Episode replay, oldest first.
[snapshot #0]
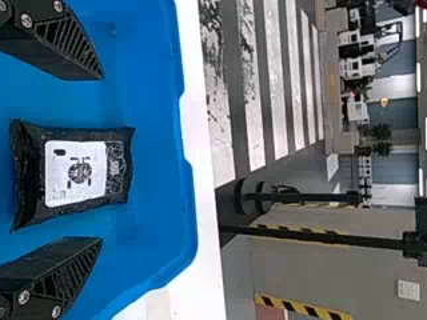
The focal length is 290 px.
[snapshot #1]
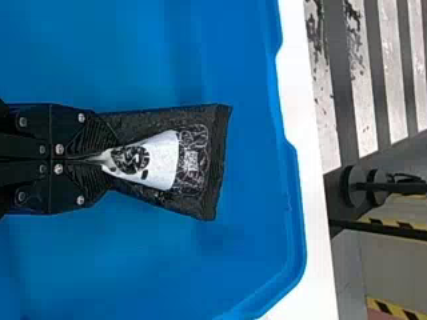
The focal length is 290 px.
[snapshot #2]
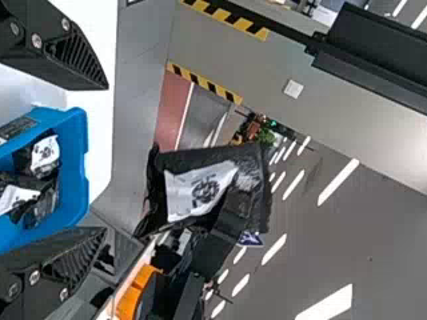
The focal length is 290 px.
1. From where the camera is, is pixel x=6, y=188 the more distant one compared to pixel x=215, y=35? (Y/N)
N
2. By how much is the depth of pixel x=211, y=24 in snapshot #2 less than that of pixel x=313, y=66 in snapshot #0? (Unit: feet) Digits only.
10.2
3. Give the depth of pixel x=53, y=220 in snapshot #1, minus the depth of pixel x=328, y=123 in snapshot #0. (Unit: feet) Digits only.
-21.4
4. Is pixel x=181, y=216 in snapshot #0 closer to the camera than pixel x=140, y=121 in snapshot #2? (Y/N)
Y
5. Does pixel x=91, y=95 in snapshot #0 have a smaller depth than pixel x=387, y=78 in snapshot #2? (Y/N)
Y
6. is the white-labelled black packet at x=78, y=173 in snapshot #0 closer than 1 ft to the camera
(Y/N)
Y
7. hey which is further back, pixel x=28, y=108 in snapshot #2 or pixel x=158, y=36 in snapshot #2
pixel x=158, y=36 in snapshot #2
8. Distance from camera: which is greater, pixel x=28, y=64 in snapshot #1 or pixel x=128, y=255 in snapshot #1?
pixel x=128, y=255 in snapshot #1
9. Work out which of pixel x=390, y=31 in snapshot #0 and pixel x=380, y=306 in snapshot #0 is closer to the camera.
pixel x=380, y=306 in snapshot #0
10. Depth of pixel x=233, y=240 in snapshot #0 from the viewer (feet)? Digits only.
7.5
